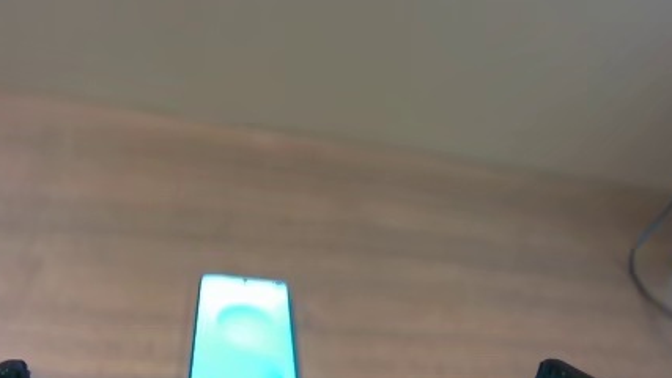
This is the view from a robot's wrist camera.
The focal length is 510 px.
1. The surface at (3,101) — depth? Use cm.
52.7 cm
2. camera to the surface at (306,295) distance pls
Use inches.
15.9 in
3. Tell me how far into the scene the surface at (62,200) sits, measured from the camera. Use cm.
41.5 cm
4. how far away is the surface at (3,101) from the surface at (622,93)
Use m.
0.771 m
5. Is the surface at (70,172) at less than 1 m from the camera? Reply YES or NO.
YES
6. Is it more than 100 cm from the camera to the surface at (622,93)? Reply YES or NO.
NO
